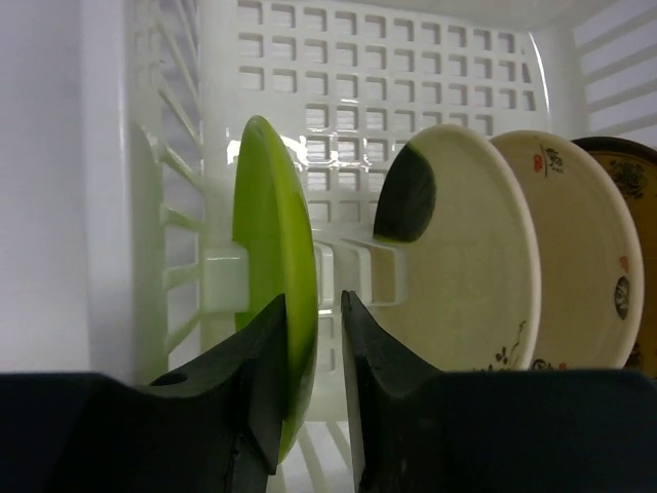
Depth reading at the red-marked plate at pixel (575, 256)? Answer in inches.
7.6 inches

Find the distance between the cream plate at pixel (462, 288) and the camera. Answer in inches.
8.1 inches

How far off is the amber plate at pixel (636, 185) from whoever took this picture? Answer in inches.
8.6 inches

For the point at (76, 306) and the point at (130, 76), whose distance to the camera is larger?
the point at (76, 306)

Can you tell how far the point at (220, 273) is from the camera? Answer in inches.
8.4 inches

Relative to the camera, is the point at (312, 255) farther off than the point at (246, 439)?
yes

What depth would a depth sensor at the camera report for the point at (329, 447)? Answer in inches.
11.3 inches

